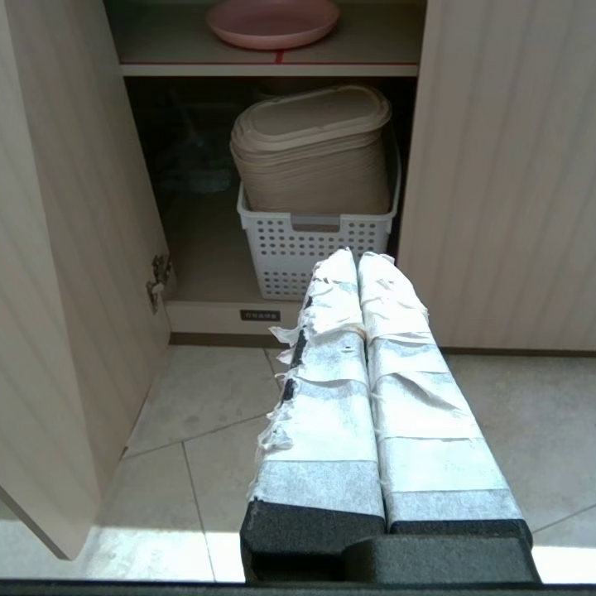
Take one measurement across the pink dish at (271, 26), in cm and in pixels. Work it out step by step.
Actual size ≈ 18.2 cm
Opposite edges: (208, 26), (336, 26)
Size in pixels = 336 − 208 = 128 px
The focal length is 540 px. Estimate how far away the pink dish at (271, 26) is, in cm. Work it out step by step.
Depth = focal length × actual size / size in pixels = 540 × 18.2 / 128 = 76.8 cm
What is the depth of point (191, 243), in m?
1.083
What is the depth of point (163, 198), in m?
1.186
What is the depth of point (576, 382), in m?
0.917
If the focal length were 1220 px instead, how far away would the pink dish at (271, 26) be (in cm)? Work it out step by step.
Depth = focal length × actual size / size in pixels = 1220 × 18.2 / 128 = 173.5 cm
